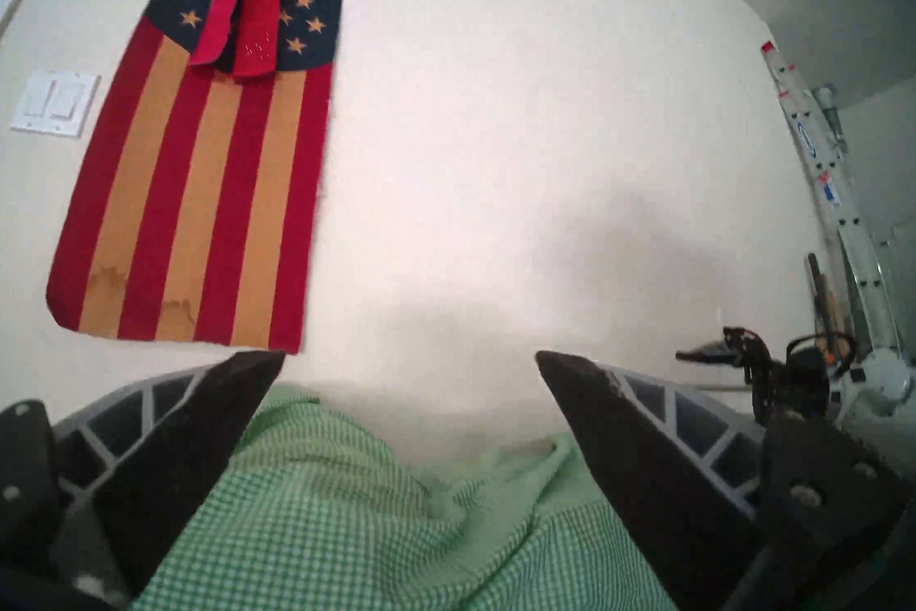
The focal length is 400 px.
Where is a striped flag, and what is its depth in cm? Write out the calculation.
Location: (184, 241)
Endpoints: (93, 134), (321, 161)
Size in pixels = sqrt((321 - 93)^2 + (161 - 134)^2) = 230 px
Real size ≈ 33.9 cm
Depth = focal length * real size / size in pixels = 400 * 33.9 / 230 = 59.0 cm
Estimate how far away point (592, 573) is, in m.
0.29
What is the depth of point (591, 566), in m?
0.29
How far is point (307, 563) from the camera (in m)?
0.22
